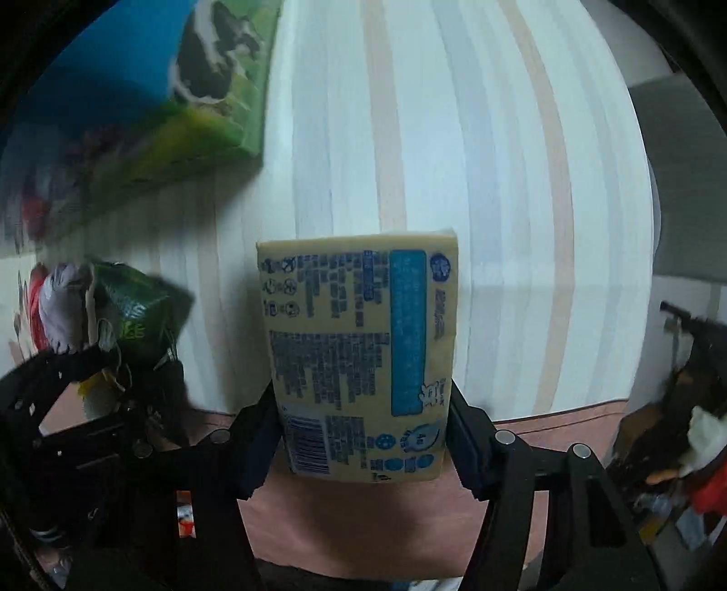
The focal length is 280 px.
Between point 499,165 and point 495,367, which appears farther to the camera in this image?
point 495,367

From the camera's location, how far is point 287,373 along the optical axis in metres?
0.082

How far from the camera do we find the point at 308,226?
111 millimetres

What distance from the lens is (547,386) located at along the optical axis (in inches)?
4.57

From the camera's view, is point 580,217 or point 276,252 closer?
point 276,252

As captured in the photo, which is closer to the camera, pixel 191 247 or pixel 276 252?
pixel 276 252

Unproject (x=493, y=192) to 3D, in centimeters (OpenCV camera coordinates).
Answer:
(5.3, -4.7, 9.9)

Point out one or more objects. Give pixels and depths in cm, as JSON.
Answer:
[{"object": "yellow tissue pack", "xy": [359, 359], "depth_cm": 7.9}]

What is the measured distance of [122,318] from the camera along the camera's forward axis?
8.6 centimetres

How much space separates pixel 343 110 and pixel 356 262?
0.252ft

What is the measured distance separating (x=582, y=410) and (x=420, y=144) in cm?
16.4

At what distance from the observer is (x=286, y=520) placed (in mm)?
166

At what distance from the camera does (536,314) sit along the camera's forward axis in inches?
4.29

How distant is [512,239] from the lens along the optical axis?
0.103 meters

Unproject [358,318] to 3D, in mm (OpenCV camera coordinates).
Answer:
(-1, 3, 76)

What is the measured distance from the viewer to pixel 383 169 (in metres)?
0.103

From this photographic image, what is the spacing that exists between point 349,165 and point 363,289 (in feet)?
0.201

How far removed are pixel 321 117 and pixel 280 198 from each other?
0.040 m
